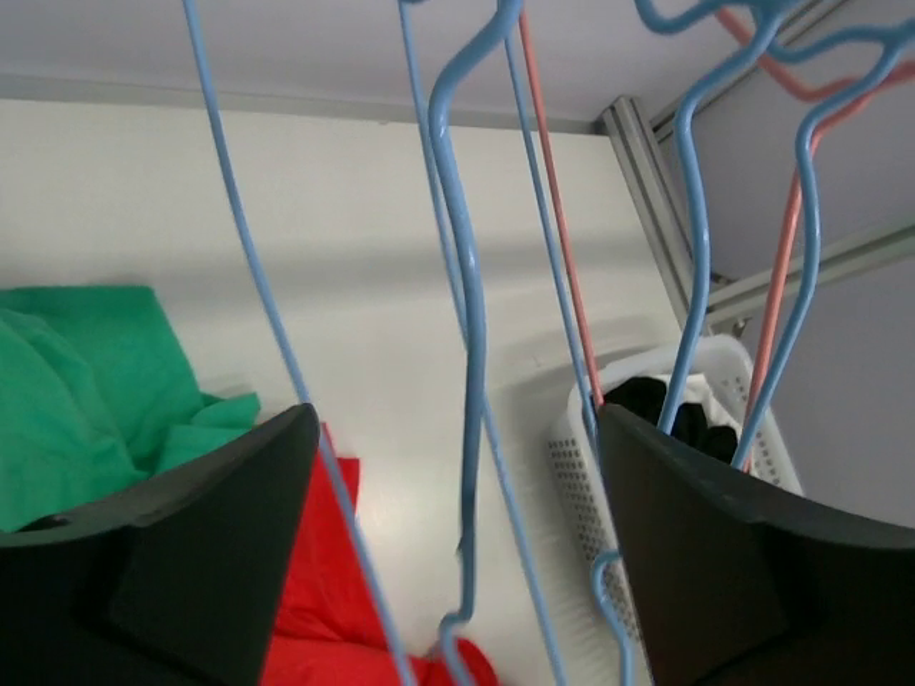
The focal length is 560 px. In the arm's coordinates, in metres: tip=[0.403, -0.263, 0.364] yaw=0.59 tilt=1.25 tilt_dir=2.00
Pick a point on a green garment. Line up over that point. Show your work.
Green garment: at (103, 403)
Spot straight below the gripper: (270, 499)
Offset right in the image: about -0.126 m
Offset up in the image: about 0.062 m
Image right, in the arm's axes = (cos(yaw), sin(yaw)) = (cos(0.59), sin(0.59)) = (0.831, 0.556)
Image up, in the arm's axes = (-sin(yaw), cos(yaw)) = (-0.556, 0.831)
Move = offset right * image right + offset up * image up = -0.126 * (0.831, 0.556) + 0.062 * (-0.556, 0.831) = (-0.139, -0.019) m
Target = tip + move = (0.403, -0.263) + (-0.139, -0.019) = (0.264, -0.282) m
Length of the move = sqrt((-0.139)^2 + (-0.019)^2) = 0.140 m
Lined up already (within 0.02 m)? 0.140 >= 0.02, so no
